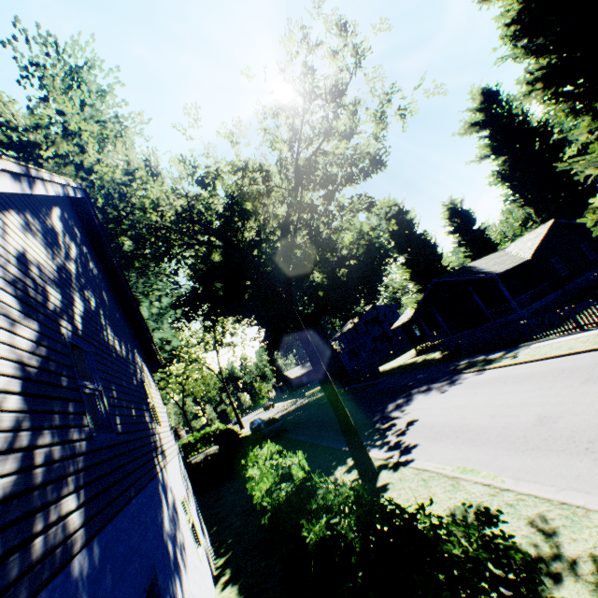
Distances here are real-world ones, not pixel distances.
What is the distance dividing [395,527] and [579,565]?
2859 mm

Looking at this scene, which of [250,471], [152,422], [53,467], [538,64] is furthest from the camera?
[538,64]

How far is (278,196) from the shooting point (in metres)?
16.4

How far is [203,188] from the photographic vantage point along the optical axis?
10242 millimetres

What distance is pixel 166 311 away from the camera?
14211 millimetres

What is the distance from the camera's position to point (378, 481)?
370 inches

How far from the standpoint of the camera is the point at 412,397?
59.4ft

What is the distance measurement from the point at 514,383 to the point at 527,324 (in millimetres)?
6702

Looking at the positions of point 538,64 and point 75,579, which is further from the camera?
point 538,64

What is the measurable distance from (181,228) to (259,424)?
1329 inches

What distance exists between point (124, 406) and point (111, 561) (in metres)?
3.20

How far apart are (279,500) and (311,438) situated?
15464 millimetres

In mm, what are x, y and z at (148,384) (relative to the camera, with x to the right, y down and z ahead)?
(-4869, 2759, 9648)

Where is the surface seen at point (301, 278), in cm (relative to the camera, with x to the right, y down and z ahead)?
(29, -250, 3725)

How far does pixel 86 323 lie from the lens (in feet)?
18.3

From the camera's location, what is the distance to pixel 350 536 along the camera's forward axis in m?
3.79

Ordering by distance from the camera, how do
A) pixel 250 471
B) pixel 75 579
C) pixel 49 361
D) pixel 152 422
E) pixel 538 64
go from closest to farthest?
pixel 75 579, pixel 49 361, pixel 152 422, pixel 250 471, pixel 538 64

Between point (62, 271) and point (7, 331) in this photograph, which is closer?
point (7, 331)

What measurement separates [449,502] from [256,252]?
1233 cm

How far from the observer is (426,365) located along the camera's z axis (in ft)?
88.5

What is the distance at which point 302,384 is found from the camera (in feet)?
253

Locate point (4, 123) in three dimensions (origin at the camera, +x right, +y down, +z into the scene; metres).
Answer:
(-7.53, -4.48, 7.64)

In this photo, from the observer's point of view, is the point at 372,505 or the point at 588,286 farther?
the point at 588,286
